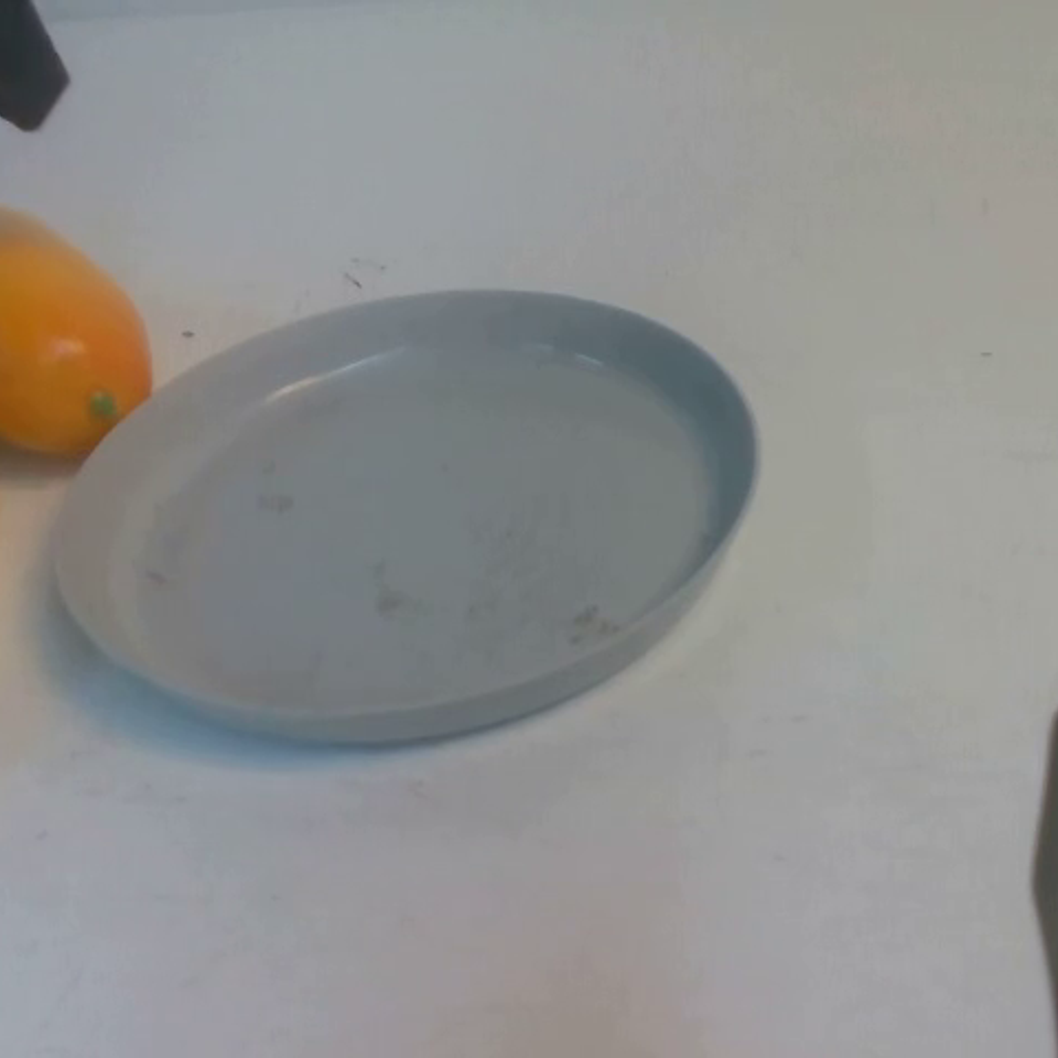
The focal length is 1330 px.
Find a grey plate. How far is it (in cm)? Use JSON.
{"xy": [408, 516], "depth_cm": 39.0}
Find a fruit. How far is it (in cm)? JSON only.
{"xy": [45, 362], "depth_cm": 40.1}
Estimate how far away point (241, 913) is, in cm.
29.4
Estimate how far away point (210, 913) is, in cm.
29.5
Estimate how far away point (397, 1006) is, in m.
0.274
